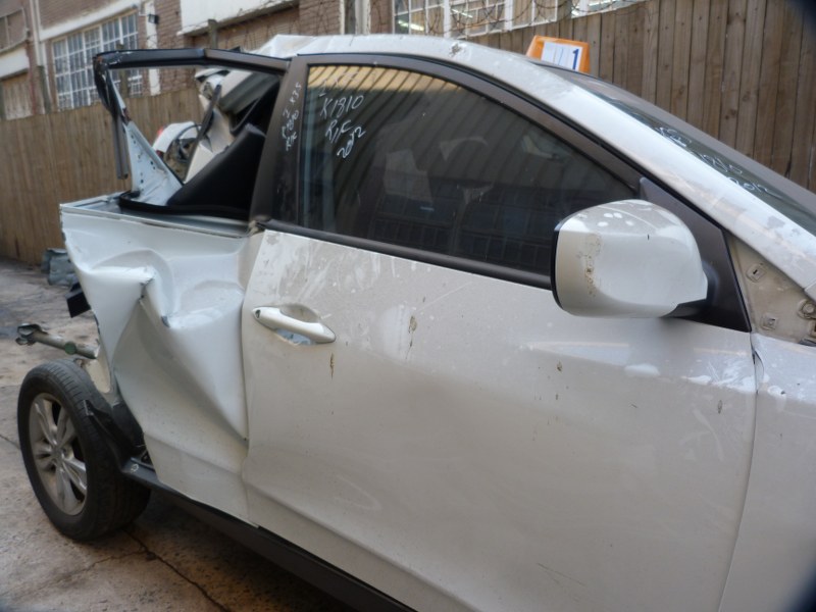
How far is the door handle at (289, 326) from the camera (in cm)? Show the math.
Endpoints: (252, 311), (335, 339)
True span: about 18.8 cm
Span in pixels = sqrt((335 - 252)^2 + (339 - 311)^2) = 88 px
Focal length: about 590 px
Depth = focal length * true span / span in pixels = 590 * 18.8 / 88 = 126.0 cm
